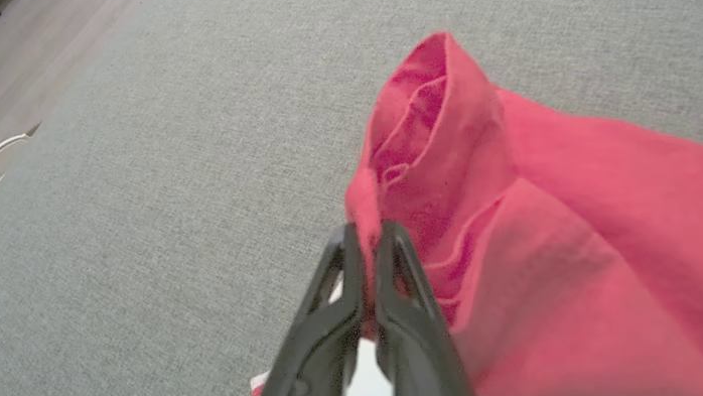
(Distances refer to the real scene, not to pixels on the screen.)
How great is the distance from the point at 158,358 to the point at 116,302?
4.9 cm

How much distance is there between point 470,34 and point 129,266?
0.719 feet

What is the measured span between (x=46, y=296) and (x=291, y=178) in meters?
0.17

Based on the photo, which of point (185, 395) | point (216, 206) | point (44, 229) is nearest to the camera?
point (185, 395)

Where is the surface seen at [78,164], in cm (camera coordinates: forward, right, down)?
(35.2, -19.3, -2.4)

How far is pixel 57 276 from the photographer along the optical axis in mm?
300

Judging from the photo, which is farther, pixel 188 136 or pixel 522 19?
pixel 188 136

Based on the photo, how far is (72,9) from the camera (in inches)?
59.55

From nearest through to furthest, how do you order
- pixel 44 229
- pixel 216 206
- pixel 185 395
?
pixel 185 395
pixel 216 206
pixel 44 229

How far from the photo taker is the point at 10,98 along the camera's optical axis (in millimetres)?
1411

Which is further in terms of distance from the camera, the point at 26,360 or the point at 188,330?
the point at 26,360

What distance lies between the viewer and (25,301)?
305 millimetres

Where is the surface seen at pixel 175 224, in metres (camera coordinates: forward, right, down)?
(0.272, -0.096, 0.014)

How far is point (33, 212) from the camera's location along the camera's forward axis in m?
0.35

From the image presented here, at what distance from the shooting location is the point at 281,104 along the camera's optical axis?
0.28 metres

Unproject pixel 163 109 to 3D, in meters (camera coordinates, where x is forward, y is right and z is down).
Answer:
(0.334, -0.126, -0.060)

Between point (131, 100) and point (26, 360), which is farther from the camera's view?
point (131, 100)

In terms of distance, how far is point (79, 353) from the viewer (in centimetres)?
26.4

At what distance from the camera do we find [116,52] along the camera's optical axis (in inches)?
16.75

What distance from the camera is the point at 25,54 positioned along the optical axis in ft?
4.93

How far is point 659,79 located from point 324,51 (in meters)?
0.17

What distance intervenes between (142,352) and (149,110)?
0.560ft

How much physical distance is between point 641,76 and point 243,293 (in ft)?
0.64
